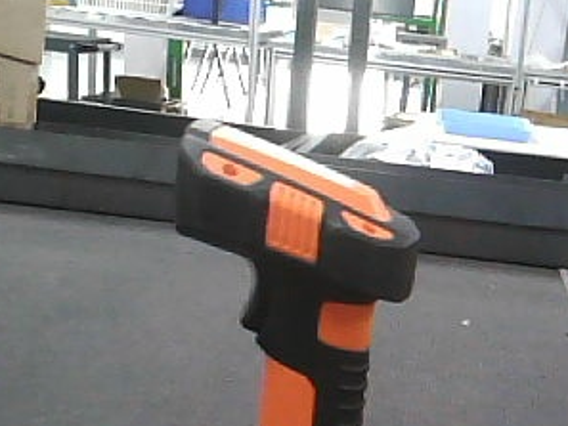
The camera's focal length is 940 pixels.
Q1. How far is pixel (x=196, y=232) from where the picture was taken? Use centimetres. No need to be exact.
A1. 37 centimetres.

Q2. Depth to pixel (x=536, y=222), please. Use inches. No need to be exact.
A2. 36 inches.

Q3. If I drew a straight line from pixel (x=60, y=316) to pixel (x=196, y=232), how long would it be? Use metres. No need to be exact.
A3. 0.36 metres.

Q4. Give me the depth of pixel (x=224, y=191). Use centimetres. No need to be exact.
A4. 36 centimetres.

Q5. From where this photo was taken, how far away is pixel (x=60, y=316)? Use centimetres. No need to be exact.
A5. 70 centimetres.

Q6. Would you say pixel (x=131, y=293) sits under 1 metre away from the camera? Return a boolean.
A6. True

